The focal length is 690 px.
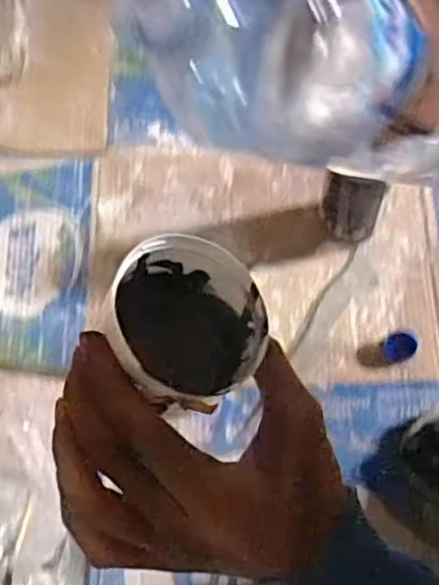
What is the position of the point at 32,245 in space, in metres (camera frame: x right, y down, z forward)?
(-0.201, -0.046, 0.747)

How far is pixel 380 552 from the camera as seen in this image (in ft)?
1.888

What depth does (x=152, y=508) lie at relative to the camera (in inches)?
10.02

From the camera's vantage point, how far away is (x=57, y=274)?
0.736 m

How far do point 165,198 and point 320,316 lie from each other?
0.711 feet

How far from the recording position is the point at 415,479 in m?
0.609

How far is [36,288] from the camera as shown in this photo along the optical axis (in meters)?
0.731

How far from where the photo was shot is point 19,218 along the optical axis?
0.755 m

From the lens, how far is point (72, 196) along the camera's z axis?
0.765 metres

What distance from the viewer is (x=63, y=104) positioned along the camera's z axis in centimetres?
85.3

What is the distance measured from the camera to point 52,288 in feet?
2.399

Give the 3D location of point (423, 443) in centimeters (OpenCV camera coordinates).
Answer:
(18.9, 14.4, 62.8)

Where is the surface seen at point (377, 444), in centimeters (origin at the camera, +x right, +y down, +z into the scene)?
(15.1, 14.9, 64.8)
